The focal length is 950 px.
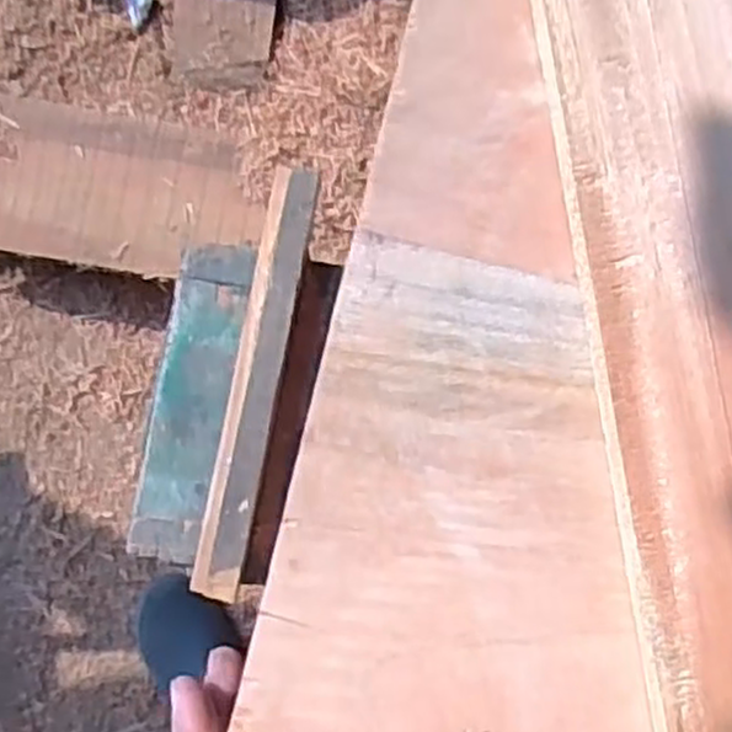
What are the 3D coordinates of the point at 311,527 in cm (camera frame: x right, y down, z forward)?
(-1.8, 5.3, 31.6)

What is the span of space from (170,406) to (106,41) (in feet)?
2.289

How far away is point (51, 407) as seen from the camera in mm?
1230

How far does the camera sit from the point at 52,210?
1.109 m

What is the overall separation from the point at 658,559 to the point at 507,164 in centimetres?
14.3

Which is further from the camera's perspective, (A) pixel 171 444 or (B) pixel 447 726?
(A) pixel 171 444

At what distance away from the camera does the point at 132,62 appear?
4.168 ft

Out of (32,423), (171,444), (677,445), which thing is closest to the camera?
(677,445)

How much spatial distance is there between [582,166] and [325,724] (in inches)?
7.93

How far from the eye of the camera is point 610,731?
307 millimetres

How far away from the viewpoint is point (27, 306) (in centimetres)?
124.3

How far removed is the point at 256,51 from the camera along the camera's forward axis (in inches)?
48.61

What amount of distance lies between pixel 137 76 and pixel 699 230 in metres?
1.091

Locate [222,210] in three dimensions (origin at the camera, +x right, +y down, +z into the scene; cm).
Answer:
(-16.4, -17.8, 110.5)

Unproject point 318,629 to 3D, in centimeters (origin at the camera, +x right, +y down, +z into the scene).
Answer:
(-1.6, 8.6, 31.2)

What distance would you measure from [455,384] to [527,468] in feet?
0.122

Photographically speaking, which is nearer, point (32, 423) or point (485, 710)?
point (485, 710)

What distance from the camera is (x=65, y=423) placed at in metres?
1.228

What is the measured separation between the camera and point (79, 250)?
1.103 m

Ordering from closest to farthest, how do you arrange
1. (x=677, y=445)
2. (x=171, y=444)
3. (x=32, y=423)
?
1. (x=677, y=445)
2. (x=171, y=444)
3. (x=32, y=423)

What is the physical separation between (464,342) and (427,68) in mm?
98

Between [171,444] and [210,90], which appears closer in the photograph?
[171,444]

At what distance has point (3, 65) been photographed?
1255 mm
